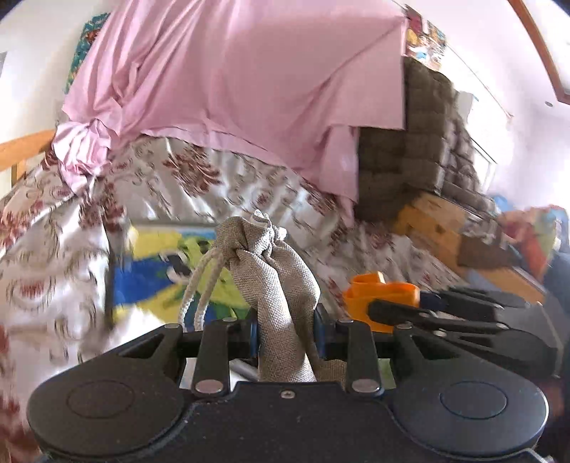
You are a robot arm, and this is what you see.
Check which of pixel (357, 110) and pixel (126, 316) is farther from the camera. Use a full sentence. Seen from the camera, of pixel (357, 110) and pixel (126, 316) the further one is pixel (357, 110).
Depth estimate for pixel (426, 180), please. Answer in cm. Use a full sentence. From where the picture was taken, pixel (426, 180) is about 69.5 centimeters away.
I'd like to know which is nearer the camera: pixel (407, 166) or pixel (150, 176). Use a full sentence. Of pixel (407, 166) and pixel (150, 176), nearest the camera position is pixel (150, 176).
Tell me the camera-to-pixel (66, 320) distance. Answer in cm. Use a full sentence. Seen from the camera, pixel (66, 320) lies at a depth of 21.4 centimeters.
